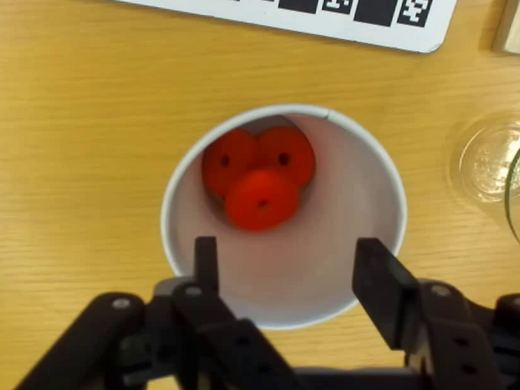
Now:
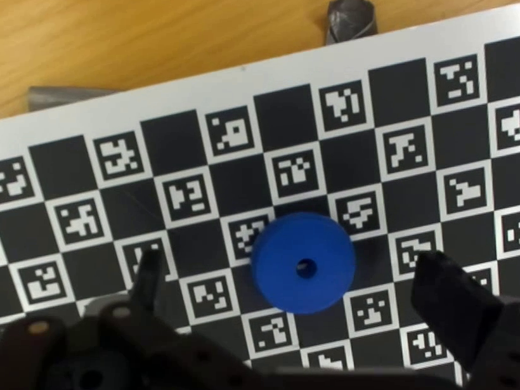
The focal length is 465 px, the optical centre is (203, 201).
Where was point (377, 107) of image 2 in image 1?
out of view
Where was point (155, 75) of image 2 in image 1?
out of view
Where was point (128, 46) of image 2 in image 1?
out of view
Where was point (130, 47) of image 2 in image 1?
out of view
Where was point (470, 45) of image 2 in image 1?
out of view
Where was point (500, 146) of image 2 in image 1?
out of view
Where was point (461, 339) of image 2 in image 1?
on the gripper
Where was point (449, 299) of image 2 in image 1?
on the gripper
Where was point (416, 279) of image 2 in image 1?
on the gripper
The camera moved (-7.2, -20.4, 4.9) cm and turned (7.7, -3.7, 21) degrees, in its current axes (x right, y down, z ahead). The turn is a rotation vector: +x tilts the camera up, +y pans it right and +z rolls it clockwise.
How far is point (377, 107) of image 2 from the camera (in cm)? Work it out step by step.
In image 1: out of view, so can't triangulate
Depth ≈ 16.2 cm
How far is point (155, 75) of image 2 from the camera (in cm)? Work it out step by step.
In image 1: out of view, so can't triangulate
Depth ≈ 17.5 cm
